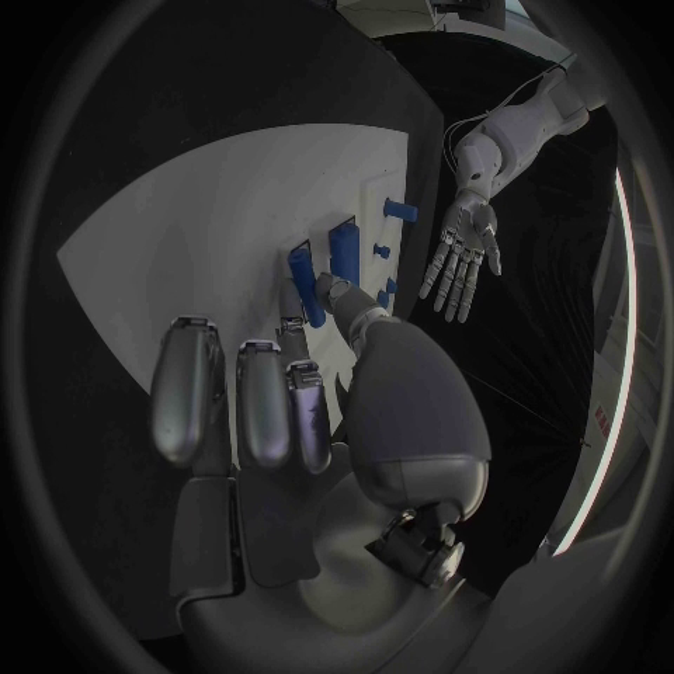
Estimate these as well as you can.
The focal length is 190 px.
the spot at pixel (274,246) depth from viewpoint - 12.8 cm.
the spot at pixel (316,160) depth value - 12.7 cm.
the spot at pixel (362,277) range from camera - 24.3 cm.
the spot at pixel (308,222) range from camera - 14.5 cm.
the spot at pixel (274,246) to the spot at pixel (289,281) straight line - 2.4 cm.
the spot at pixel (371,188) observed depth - 19.0 cm.
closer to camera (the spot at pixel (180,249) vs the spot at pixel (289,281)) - The spot at pixel (180,249).
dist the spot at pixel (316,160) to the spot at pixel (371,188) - 8.8 cm.
